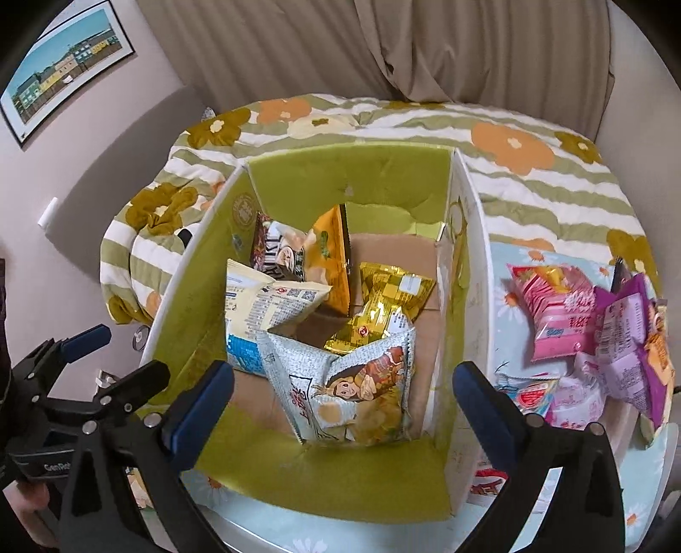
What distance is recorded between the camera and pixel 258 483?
0.13m

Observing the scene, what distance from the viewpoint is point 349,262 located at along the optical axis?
11.23 inches

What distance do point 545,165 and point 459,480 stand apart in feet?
2.87

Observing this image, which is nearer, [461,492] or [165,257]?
[461,492]

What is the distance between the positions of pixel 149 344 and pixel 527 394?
0.31 meters

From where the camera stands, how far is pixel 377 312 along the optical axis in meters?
0.24

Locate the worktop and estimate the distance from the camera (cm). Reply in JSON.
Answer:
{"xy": [502, 281], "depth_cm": 26.9}

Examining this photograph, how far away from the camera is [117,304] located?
63.3cm

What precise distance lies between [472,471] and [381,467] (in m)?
0.08

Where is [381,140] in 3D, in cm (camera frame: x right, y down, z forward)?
(13.2, -49.5, 75.9)

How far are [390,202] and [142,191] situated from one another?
3.055 feet

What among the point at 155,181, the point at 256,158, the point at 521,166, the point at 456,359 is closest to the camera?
the point at 456,359

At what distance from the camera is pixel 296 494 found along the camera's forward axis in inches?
4.81

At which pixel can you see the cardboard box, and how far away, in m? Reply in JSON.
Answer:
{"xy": [349, 179], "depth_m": 0.285}

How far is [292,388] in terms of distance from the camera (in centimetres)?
18.2

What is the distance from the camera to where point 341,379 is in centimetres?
17.4

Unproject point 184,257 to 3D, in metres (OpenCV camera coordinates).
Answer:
(-0.151, -0.031, 0.218)

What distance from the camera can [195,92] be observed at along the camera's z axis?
3.122 feet

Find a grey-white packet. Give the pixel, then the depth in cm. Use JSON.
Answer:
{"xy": [353, 391], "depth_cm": 16.6}
